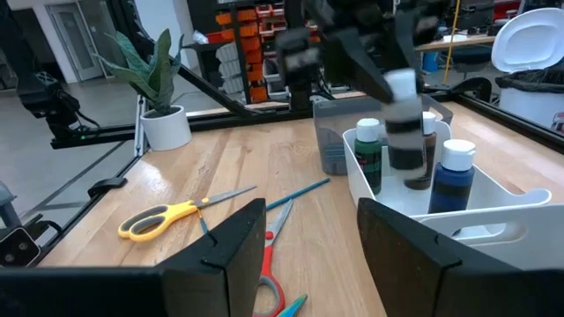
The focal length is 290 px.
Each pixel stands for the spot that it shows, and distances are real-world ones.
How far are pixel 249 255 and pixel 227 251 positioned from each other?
0.047 ft

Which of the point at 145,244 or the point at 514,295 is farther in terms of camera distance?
the point at 145,244

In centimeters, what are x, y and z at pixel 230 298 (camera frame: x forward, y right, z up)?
(6.2, -1.1, -3.0)

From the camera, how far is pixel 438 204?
0.29m

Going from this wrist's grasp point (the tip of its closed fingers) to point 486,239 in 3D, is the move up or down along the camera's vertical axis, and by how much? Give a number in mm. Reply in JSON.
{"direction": "down", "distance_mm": 46}

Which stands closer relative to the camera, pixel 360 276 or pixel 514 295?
pixel 514 295

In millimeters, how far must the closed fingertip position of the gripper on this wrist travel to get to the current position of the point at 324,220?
253

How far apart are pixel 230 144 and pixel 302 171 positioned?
20.6 cm

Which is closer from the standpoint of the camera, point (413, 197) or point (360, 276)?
point (360, 276)

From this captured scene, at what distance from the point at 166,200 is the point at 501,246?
1.352 feet

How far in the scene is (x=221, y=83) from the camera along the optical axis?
328.2cm

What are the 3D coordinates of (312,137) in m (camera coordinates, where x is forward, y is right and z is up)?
(0.589, 0.066, 0.045)

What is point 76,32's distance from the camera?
4.82m

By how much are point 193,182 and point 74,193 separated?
7.812 feet

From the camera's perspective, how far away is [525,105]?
5.305 ft

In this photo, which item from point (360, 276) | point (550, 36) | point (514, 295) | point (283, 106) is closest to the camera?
point (514, 295)

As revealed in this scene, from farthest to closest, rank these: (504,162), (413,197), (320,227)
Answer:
(504,162) > (413,197) > (320,227)

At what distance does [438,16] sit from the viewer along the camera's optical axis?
0.29 m

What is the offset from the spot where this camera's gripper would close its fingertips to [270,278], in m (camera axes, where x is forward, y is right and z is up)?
(0.164, -0.021, -0.097)

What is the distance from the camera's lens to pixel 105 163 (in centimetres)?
277.4

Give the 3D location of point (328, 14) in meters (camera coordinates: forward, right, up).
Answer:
(0.290, 0.049, 0.149)

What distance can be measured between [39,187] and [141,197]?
2.79m

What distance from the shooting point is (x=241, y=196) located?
0.42m

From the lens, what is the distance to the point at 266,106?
29.58 inches

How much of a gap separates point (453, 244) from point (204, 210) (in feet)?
1.22

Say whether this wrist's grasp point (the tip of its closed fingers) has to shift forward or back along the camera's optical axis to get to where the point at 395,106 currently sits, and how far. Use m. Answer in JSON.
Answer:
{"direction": "forward", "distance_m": 0.145}

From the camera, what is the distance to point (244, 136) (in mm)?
641
